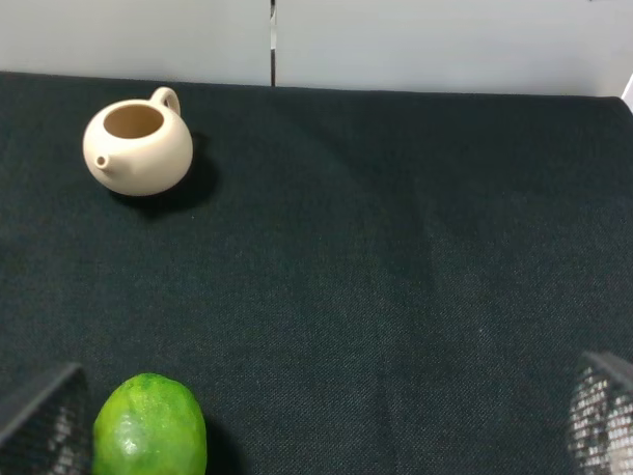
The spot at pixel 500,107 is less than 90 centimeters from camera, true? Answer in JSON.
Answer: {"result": true}
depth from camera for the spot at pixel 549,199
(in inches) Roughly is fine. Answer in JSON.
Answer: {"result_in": 21}
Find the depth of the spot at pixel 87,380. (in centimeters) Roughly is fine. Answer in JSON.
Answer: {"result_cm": 41}
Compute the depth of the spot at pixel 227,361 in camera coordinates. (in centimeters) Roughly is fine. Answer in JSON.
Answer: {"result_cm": 42}
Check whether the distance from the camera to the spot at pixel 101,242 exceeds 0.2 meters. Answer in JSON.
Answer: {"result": true}
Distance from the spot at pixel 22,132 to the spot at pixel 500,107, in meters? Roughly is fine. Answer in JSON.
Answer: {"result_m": 0.46}
